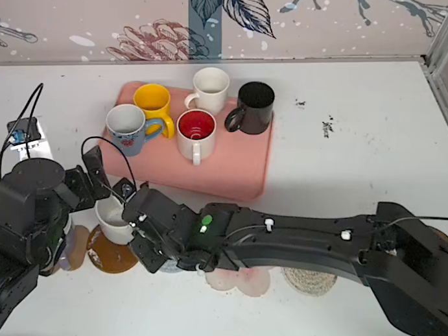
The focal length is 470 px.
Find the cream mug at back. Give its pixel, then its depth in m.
(211, 84), 1.097 m
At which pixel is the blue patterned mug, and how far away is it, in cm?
(127, 144), 98.4 cm
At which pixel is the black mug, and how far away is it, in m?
(253, 113), 1.043 m
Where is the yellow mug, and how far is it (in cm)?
(155, 99), 105.9 cm
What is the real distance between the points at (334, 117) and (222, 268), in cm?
60.9
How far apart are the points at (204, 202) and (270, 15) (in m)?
0.505
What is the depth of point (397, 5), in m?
1.156
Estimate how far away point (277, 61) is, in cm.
126.3
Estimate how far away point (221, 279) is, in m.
0.875
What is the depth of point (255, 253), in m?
0.563
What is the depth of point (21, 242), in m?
0.499
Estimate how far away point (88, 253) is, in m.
0.901
